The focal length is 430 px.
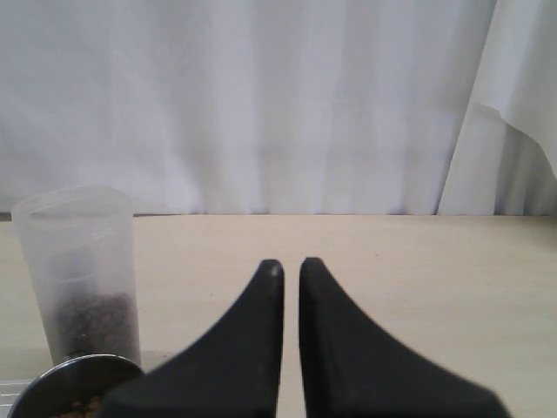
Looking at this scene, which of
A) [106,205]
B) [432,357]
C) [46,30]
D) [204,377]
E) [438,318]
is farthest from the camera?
[46,30]

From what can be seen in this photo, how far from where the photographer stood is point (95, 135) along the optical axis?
66.5 cm

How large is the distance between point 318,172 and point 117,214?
17.19 inches

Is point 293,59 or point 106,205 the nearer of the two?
point 106,205

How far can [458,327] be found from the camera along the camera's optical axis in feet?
1.57

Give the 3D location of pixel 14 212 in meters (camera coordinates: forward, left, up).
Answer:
(0.316, 0.192, -0.015)

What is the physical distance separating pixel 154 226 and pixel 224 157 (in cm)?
15.9

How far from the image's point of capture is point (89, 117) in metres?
0.65

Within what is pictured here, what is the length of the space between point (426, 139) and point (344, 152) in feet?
0.44

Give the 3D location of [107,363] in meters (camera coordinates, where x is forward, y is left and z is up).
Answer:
(0.304, 0.119, -0.121)

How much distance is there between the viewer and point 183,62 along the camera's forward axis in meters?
0.63

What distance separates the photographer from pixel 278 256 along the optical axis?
24.06 inches

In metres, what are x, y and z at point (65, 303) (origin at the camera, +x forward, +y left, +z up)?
(0.320, 0.157, -0.083)

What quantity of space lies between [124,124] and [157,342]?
360 millimetres

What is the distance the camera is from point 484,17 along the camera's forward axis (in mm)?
623

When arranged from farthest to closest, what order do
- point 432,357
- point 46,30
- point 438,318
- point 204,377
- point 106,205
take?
1. point 46,30
2. point 438,318
3. point 432,357
4. point 106,205
5. point 204,377

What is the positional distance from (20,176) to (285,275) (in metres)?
0.44

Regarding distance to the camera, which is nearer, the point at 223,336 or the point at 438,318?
the point at 223,336

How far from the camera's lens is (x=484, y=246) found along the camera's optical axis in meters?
0.66

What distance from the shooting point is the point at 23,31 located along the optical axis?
0.59m

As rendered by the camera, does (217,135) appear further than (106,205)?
Yes

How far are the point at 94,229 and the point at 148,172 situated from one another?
16.09 inches

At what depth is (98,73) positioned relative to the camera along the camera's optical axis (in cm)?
62.9
